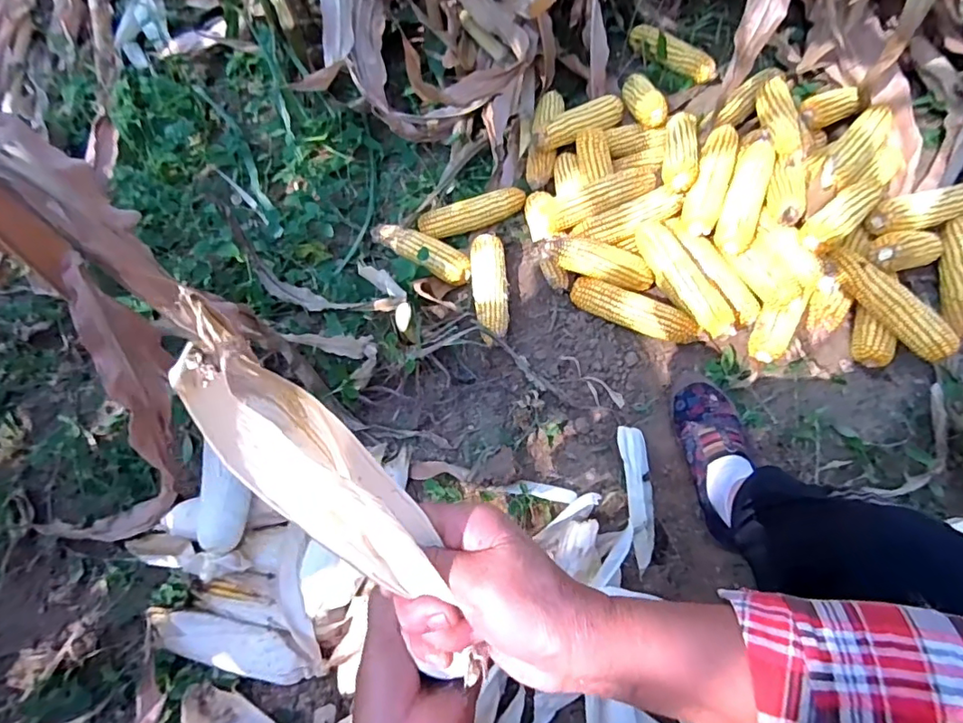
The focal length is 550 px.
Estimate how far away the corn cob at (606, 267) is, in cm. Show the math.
Opposite edges: (545, 245), (654, 277)
Real span ≈ 17.1 cm
Span in the image = sqrt((654 - 545)^2 + (277 - 245)^2) = 114 px
Depth = focal length * real span / span in the image = 550 * 17.1 / 114 = 82.5 cm
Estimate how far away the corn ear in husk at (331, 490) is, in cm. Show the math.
Opposite edges: (173, 368), (458, 604)
Real span ≈ 17.1 cm
Span in the image = sqrt((458 - 173)^2 + (604 - 368)^2) = 370 px
Depth = focal length * real span / span in the image = 550 * 17.1 / 370 = 25.4 cm
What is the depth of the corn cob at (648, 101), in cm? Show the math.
Opposite edges: (624, 81), (665, 123)
Real span ≈ 10.0 cm
Span in the image = sqrt((665 - 624)^2 + (123 - 81)^2) = 59 px
Depth = focal length * real span / span in the image = 550 * 10.0 / 59 = 93.2 cm
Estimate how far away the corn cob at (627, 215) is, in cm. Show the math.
Opposite edges: (584, 237), (682, 194)
Real span ≈ 16.5 cm
Span in the image = sqrt((682 - 584)^2 + (237 - 194)^2) = 107 px
Depth = focal length * real span / span in the image = 550 * 16.5 / 107 = 84.8 cm
